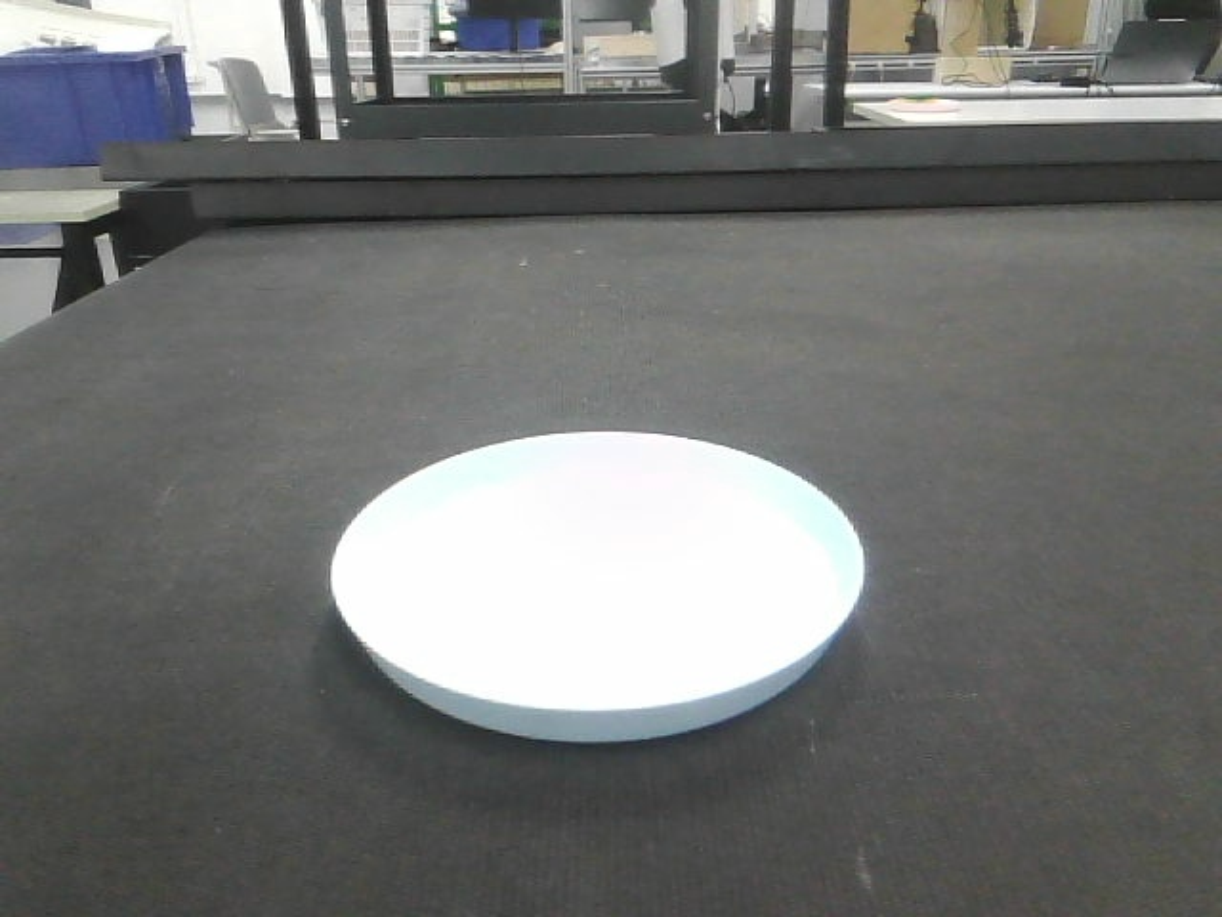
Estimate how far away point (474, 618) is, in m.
0.32
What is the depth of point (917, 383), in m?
0.54
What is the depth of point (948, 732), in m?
0.27
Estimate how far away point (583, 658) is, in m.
0.30
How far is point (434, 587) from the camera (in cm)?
34.0
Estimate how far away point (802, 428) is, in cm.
47.7
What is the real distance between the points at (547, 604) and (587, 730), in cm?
7.7
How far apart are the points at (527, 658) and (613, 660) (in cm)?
2.8
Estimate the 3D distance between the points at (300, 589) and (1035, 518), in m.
0.29
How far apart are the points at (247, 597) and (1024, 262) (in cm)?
67.4
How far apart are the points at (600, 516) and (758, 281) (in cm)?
40.7
